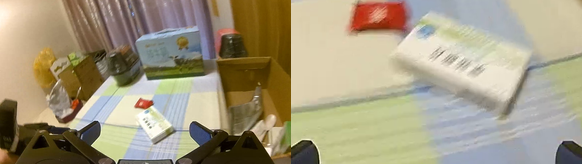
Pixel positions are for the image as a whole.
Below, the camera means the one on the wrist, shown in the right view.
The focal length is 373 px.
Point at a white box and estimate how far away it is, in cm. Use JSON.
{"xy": [463, 61], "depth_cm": 36.4}
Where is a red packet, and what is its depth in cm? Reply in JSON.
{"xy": [378, 15], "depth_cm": 41.3}
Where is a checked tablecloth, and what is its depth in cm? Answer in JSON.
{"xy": [326, 57], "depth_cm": 38.6}
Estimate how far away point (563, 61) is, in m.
0.404
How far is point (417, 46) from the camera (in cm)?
37.3
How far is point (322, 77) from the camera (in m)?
0.366
